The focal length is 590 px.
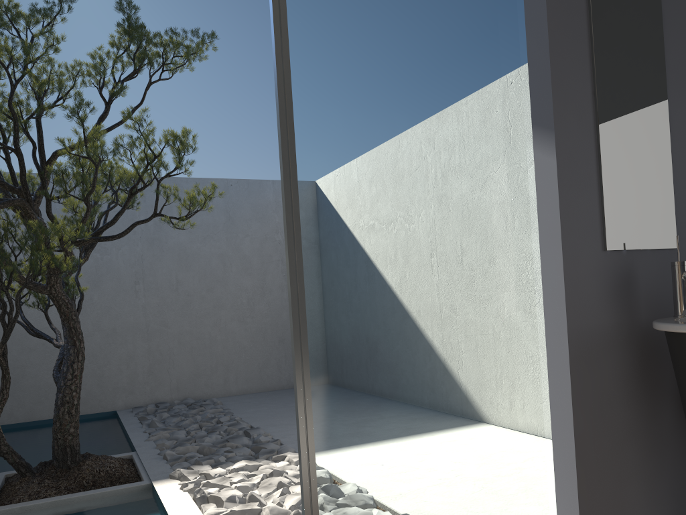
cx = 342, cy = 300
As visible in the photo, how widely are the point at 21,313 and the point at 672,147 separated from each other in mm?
4331

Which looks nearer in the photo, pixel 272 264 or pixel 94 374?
pixel 94 374

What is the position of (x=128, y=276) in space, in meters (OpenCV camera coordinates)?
(-2.53, -0.28, 7.01)

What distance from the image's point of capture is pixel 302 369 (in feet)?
5.40

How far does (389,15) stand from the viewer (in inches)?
71.1

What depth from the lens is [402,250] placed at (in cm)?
180

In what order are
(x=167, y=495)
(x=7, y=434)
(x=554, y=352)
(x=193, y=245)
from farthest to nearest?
1. (x=193, y=245)
2. (x=7, y=434)
3. (x=167, y=495)
4. (x=554, y=352)

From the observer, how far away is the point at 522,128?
6.60 ft

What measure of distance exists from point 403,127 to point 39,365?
20.0 feet

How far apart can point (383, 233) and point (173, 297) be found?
5.87 m

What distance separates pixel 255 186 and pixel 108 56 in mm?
3918

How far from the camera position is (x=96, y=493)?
3.76 meters

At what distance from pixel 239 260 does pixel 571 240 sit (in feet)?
19.7

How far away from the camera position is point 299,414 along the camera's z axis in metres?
1.63

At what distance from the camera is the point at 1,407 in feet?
12.6

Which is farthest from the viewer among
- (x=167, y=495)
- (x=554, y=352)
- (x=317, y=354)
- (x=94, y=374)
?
(x=94, y=374)

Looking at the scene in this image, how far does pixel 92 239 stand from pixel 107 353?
366 cm

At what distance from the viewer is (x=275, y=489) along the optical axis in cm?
351

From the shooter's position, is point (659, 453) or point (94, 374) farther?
point (94, 374)

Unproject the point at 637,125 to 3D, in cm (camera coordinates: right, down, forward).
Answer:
(103, -61, 206)

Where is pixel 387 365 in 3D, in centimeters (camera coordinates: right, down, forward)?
(13, 19, 177)

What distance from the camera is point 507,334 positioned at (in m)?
1.96
